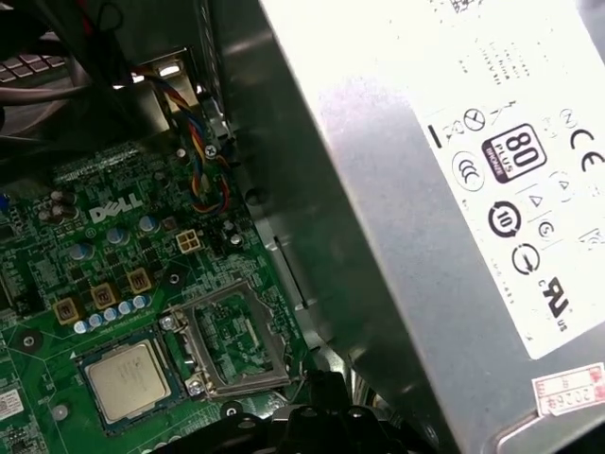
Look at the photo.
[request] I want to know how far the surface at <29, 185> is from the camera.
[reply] roughly 18.3 cm
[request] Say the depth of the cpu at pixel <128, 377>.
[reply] roughly 18.2 cm
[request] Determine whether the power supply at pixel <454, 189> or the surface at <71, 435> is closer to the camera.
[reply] the power supply at pixel <454, 189>
